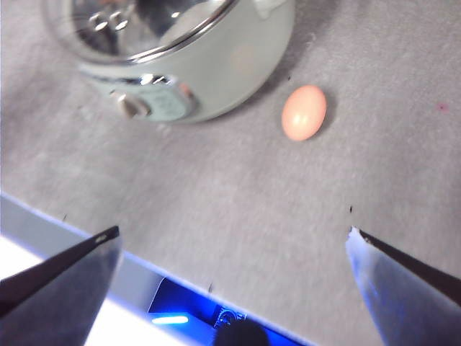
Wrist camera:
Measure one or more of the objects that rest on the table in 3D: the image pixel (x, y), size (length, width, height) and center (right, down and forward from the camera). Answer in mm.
1. brown egg: [304, 112], [55, 40, 38], [78, -58, 338] mm

